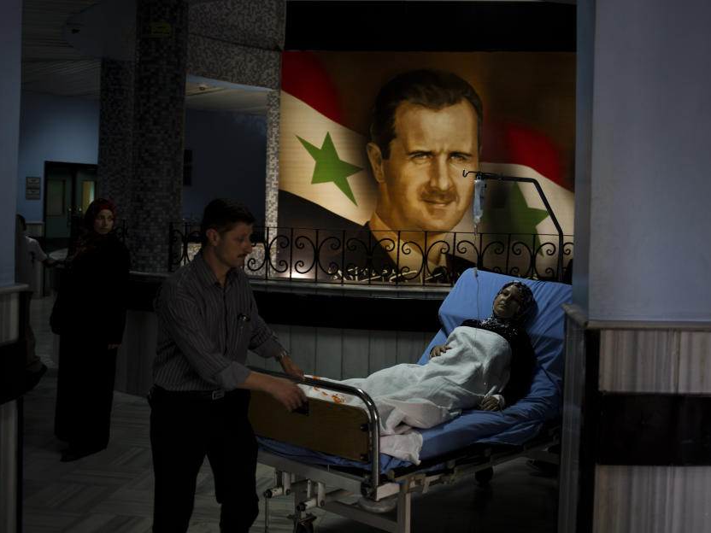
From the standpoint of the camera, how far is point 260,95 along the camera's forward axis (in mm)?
15708

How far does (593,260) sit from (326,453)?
4.82 feet

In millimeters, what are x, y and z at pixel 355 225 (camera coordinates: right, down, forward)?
(-5, -528, 10759)

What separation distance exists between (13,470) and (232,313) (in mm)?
930

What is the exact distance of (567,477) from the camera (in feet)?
9.21

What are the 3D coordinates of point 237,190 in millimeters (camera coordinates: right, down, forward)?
(-2754, -1760, 19292)

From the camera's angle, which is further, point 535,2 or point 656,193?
point 535,2

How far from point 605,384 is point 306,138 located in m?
8.64

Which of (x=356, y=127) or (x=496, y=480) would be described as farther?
(x=356, y=127)

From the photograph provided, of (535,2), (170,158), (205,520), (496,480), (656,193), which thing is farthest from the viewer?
(535,2)

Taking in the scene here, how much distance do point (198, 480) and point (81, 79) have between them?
1213 cm

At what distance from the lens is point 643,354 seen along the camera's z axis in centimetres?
254

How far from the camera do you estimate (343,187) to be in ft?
35.4

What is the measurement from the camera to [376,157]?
10700 millimetres

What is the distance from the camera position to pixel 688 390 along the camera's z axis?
8.33 ft

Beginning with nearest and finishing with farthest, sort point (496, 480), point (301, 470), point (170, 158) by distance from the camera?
point (301, 470) < point (496, 480) < point (170, 158)

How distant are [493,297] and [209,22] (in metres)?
7.35

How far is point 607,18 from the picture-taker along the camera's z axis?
253 cm

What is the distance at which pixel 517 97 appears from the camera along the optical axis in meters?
10.5

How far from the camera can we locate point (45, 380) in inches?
298

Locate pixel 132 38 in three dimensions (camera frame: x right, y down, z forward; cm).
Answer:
(-292, -299, 1086)

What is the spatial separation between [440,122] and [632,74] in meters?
8.15

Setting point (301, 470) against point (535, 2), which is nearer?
point (301, 470)
